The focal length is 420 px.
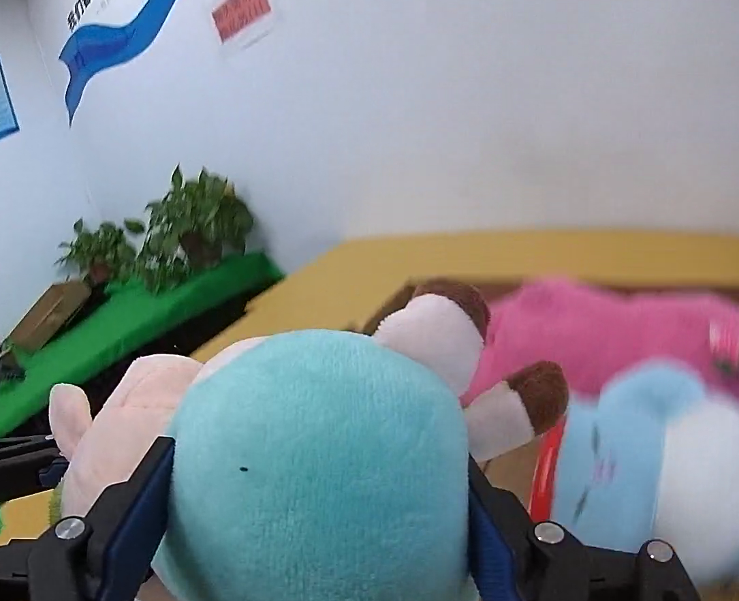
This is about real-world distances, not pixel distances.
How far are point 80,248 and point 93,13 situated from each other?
1.293 metres

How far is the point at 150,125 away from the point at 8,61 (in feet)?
4.533

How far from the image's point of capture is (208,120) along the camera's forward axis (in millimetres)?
1252

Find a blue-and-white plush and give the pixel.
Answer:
[674, 467]

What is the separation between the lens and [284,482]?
8.1 cm

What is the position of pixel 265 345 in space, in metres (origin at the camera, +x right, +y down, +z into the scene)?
(-0.027, 0.012, 0.107)

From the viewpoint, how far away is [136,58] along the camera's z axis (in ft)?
4.164

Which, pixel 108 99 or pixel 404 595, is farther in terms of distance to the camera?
pixel 108 99

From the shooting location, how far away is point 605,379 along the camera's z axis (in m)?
0.303

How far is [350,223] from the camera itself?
1.169 meters

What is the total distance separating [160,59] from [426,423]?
1639 millimetres

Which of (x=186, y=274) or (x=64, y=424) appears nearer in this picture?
(x=64, y=424)

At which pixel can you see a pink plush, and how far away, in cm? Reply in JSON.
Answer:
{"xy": [613, 329], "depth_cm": 32.0}

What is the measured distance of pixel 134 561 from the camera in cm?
6.5

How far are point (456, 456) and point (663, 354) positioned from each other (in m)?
0.279

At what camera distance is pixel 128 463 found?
114 millimetres

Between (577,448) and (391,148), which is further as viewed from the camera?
(391,148)

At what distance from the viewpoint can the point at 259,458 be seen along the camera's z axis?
3.29 inches

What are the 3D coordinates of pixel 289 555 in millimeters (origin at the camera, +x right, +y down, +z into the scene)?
(-15, 53, 75)
